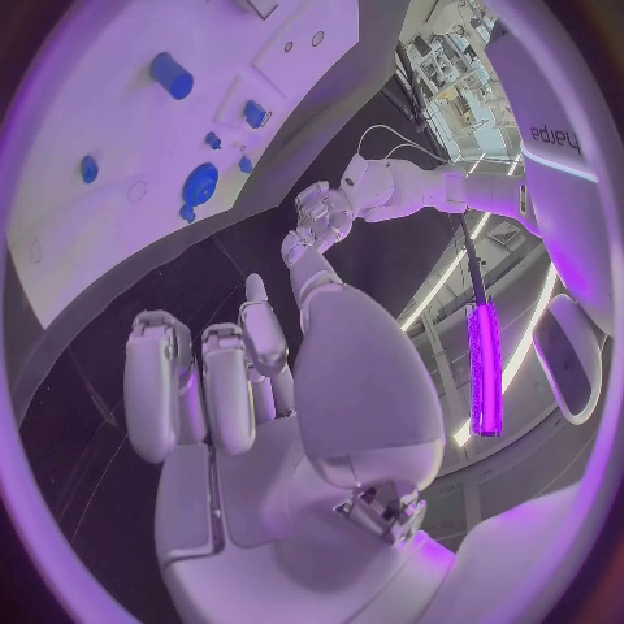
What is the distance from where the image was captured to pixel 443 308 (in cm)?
261.0

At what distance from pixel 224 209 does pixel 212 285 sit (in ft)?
1.73

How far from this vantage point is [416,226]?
1.06 metres

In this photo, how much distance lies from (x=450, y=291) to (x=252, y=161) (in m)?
3.38

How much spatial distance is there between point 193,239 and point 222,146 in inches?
7.58

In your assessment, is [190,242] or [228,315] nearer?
[190,242]

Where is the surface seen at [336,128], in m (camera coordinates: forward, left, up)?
(0.481, -0.100, 0.511)

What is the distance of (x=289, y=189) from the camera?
27.64 inches

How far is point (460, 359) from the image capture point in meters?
1.98

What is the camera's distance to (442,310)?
103.37 inches

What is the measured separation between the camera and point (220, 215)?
0.35 m

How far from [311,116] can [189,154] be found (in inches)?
11.95

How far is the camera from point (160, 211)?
17.2 cm

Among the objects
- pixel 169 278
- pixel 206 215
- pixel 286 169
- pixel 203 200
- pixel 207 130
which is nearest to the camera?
pixel 207 130

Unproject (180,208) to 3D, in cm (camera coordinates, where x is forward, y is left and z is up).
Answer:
(21.0, 19.6, 12.6)

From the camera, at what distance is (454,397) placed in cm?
159.4

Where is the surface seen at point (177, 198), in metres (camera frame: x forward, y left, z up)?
(0.188, 0.185, 0.128)

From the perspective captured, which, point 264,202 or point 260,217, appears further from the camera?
point 260,217

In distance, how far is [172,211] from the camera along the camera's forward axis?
19.6cm

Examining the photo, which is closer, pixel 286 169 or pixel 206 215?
pixel 206 215

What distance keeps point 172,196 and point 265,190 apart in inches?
14.20

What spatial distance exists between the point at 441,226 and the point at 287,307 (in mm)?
1284

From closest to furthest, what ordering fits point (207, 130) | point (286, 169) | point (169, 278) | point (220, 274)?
point (207, 130), point (286, 169), point (169, 278), point (220, 274)
